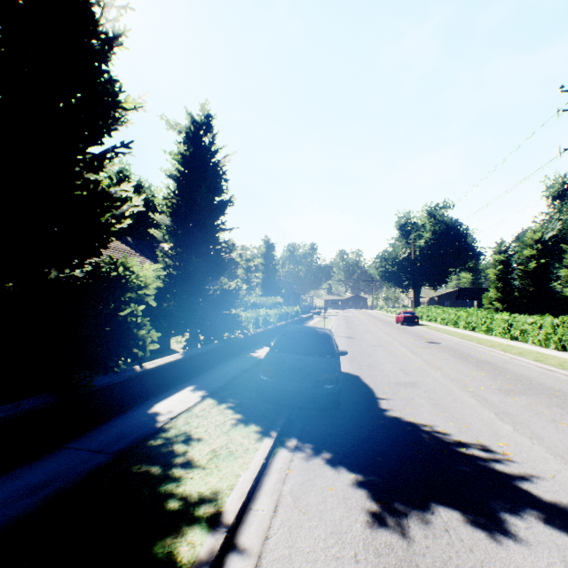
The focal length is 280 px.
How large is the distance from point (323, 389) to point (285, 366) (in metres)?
0.94

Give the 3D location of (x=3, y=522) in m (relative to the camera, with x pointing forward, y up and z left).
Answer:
(2.91, -2.44, 2.87)

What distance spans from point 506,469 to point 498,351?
1274 centimetres

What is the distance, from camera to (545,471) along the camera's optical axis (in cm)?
411

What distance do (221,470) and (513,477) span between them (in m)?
4.06

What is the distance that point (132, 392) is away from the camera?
249 inches

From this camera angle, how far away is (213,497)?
3318mm

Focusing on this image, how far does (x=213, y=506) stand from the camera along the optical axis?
3.17 m

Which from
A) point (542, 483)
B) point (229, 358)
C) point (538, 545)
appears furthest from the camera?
point (229, 358)

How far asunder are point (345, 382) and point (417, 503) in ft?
17.0

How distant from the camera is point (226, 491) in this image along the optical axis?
3430mm

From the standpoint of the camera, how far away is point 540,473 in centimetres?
406

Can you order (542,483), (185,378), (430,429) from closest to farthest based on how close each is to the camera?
(542,483), (430,429), (185,378)

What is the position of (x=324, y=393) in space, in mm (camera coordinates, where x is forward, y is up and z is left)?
(5805, -2240, -825)

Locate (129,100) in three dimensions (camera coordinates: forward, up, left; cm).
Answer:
(649, 419, 354)

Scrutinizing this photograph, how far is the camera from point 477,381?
8977mm

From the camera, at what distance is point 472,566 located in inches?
102

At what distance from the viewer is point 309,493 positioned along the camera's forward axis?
359 centimetres

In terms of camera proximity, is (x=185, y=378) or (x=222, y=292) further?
(x=222, y=292)

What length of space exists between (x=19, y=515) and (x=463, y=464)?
5649mm

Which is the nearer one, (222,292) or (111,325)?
(111,325)

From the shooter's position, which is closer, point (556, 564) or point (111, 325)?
point (556, 564)

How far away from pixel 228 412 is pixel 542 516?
4.88 m
